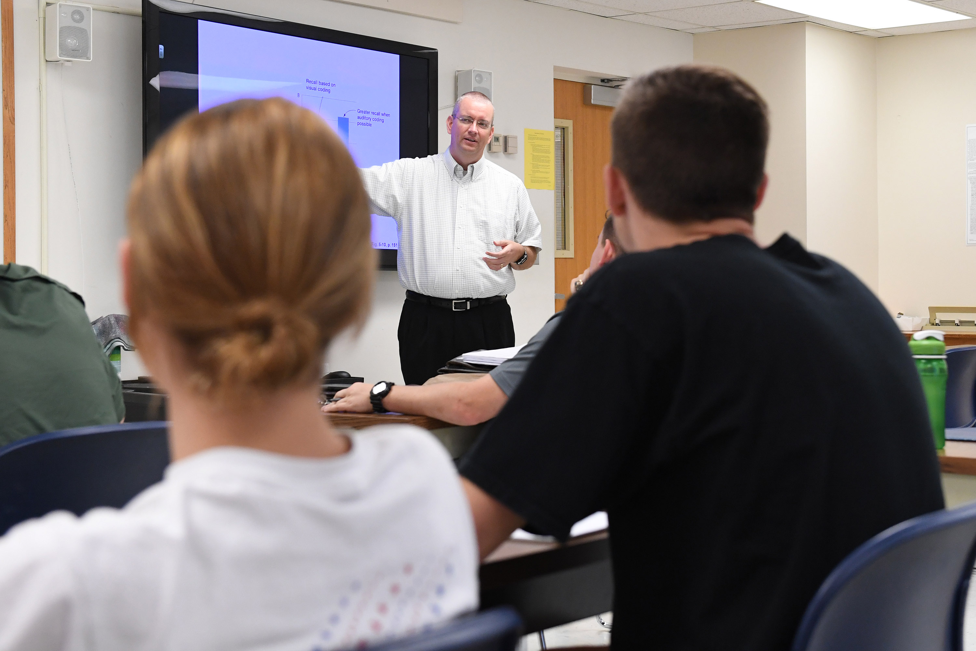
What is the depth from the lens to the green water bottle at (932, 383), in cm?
506.4
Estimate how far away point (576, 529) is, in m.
3.266
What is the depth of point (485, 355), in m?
5.532
